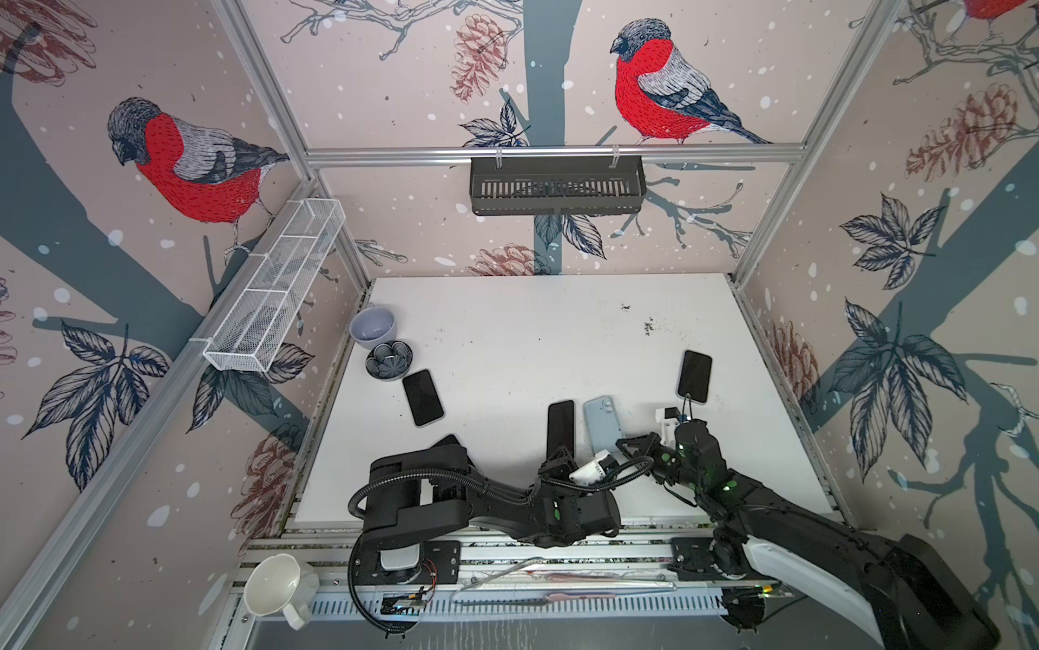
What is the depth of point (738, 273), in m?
1.26
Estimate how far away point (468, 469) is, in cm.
48.6
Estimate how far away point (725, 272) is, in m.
1.29
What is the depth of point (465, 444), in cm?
89.7
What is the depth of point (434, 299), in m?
1.23
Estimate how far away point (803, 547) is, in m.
0.53
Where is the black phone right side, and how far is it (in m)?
(698, 370), 1.035 m
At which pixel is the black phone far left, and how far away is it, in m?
(426, 407), 0.958 m
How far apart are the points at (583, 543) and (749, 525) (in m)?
0.32
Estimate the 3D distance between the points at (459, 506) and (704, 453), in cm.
41.8
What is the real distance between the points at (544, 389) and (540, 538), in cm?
43.4
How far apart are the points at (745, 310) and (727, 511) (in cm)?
77.2
